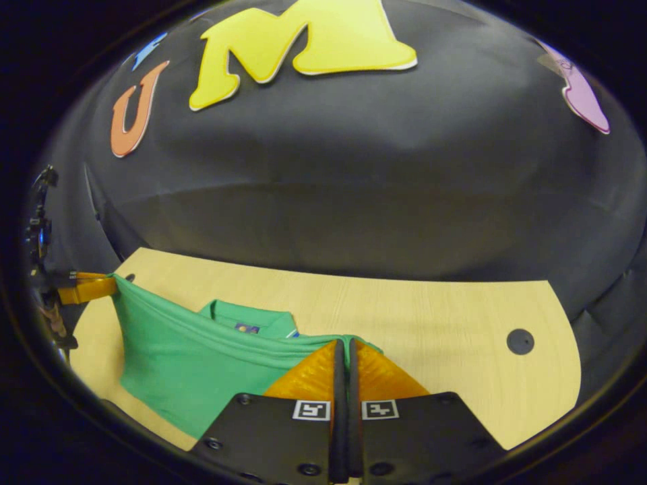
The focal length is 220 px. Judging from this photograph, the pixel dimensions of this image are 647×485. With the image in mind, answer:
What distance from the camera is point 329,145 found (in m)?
0.240

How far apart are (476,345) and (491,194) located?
0.232 m

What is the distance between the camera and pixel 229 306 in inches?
12.73

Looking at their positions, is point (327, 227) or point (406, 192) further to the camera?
point (327, 227)

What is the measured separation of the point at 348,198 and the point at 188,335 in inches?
13.05

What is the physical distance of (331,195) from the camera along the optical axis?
285mm

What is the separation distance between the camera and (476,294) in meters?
0.279

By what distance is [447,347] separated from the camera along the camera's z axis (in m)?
0.215

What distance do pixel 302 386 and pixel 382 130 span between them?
27.0cm

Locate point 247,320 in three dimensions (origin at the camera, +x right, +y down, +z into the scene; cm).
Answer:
(-11.8, 13.4, 29.5)

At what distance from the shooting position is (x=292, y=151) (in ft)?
0.845

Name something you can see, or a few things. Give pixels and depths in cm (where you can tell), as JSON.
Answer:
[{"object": "small dark neck label", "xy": [246, 328]}, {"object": "green shirt", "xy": [181, 357], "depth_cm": 22.1}]

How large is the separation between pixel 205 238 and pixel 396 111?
439 millimetres

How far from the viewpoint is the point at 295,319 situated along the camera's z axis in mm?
299

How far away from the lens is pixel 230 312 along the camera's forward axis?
0.313 m

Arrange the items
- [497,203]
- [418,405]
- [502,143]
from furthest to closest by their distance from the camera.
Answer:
[497,203]
[502,143]
[418,405]

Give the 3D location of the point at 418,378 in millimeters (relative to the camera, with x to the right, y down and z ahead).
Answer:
(108, 182, 188)

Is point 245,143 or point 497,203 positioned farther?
point 245,143
